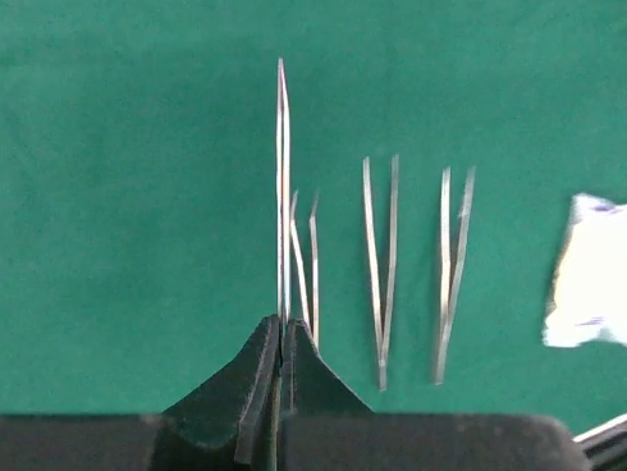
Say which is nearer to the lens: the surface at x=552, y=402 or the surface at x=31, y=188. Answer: the surface at x=31, y=188
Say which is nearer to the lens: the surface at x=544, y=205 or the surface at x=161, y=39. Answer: the surface at x=161, y=39
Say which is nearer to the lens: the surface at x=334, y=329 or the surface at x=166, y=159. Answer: the surface at x=166, y=159
